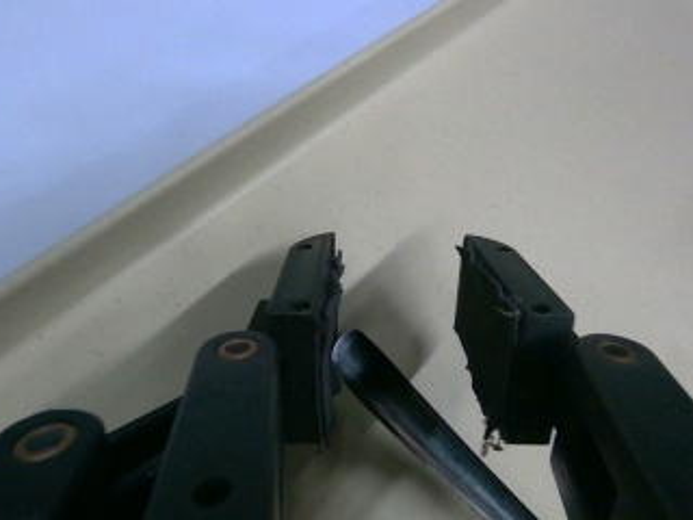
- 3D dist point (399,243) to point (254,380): 0.07 m
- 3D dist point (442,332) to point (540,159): 0.07 m
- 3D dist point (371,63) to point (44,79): 0.08 m
